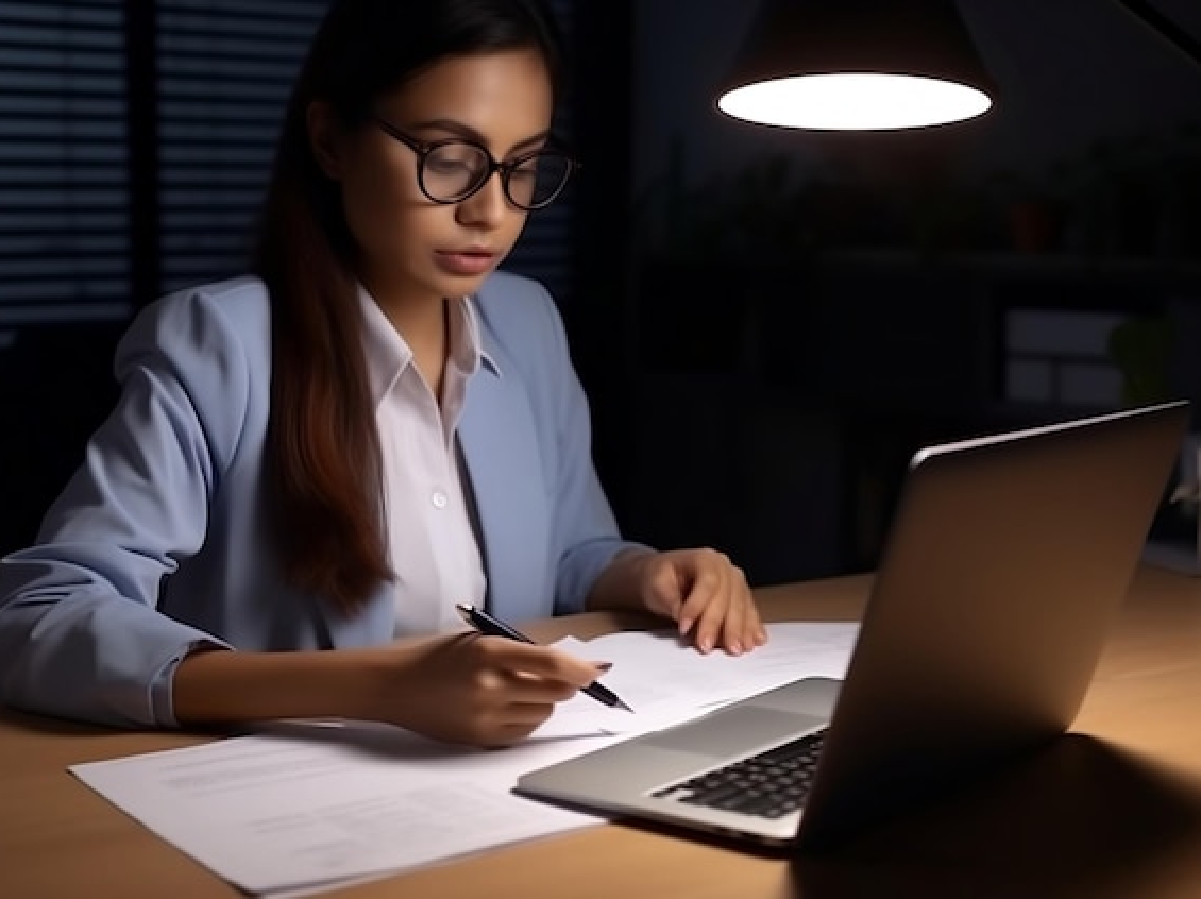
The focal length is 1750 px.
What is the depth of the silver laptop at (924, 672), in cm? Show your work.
Opposite edges: (665, 825), (1182, 401)
True size ~ 37.0 cm
Size in pixels = sqrt((1182 - 665)**2 + (825 - 401)**2) = 669 px
Distance from the camera = focal length * true size / size in pixels = 1750 * 37.0 / 669 = 96.8 cm
